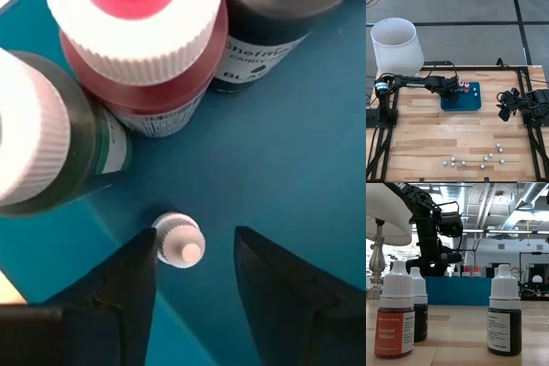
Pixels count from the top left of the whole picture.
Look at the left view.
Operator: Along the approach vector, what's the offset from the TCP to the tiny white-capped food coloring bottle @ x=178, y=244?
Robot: 0.005 meters
